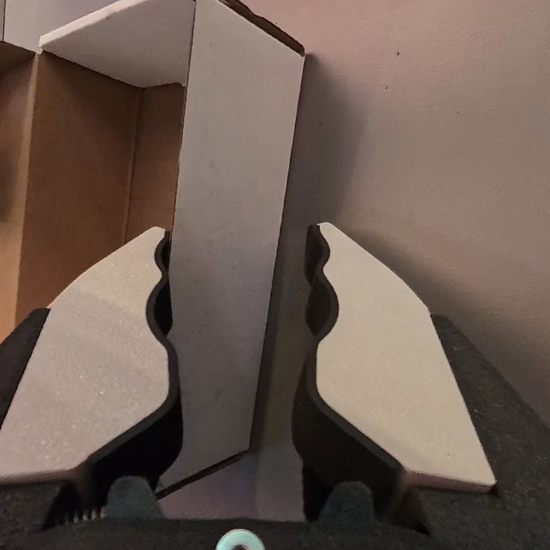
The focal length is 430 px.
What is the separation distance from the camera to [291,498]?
15.5 cm

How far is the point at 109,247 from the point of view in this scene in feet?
0.697

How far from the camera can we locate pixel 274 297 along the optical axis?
160 millimetres

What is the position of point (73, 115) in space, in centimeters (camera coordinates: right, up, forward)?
(-9.3, 7.4, 18.6)

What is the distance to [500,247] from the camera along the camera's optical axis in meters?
0.112

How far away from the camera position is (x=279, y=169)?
14.7 cm

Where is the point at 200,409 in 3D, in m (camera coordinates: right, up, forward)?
(-0.025, -0.044, 0.141)

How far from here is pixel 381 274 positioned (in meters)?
0.107

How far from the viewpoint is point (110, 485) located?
0.065 m

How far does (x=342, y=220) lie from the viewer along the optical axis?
0.463 ft

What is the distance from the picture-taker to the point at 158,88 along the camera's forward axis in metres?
0.198

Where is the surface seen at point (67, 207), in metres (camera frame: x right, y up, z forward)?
(-0.099, 0.033, 0.194)
